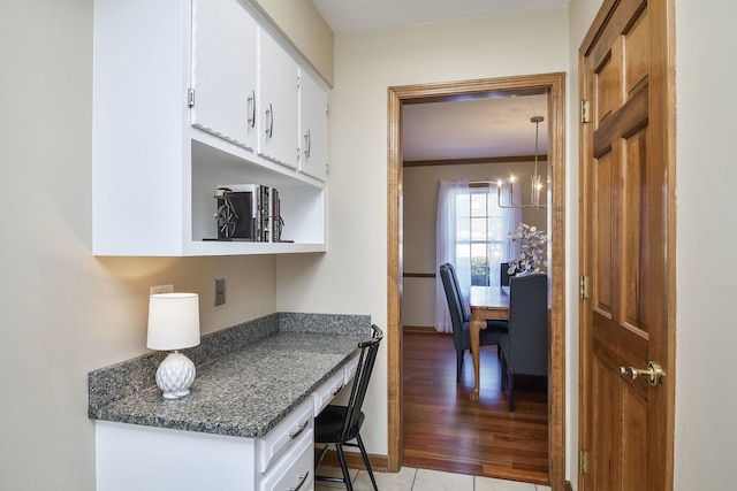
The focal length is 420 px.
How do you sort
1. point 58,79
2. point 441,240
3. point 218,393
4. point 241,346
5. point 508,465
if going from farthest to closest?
point 441,240, point 508,465, point 241,346, point 218,393, point 58,79

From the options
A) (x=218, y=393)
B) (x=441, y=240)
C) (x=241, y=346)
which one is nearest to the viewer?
(x=218, y=393)

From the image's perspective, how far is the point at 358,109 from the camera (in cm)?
247

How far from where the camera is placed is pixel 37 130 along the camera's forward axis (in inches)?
43.9

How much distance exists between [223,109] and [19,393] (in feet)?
3.27

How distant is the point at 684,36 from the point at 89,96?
1625mm

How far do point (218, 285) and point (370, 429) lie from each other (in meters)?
1.23

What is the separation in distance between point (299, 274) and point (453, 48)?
5.19 feet

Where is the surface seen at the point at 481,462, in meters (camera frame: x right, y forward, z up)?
(0.68, 2.50, -1.31)

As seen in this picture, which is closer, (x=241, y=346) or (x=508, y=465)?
(x=241, y=346)

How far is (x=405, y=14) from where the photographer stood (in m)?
2.29

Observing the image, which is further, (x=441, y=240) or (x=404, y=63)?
(x=441, y=240)

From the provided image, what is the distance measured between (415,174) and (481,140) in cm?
142

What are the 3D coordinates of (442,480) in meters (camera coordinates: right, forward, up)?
(0.41, 2.32, -1.31)

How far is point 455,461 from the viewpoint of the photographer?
251cm

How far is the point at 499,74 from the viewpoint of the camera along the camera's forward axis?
229cm

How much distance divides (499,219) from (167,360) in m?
5.30

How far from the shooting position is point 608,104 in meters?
1.62

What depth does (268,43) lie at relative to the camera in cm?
176

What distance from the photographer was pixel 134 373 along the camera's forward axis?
1419 millimetres

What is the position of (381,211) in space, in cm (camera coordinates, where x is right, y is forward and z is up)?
(8, 242, 20)

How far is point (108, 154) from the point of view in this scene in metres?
1.28

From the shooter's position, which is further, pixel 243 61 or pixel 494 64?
pixel 494 64
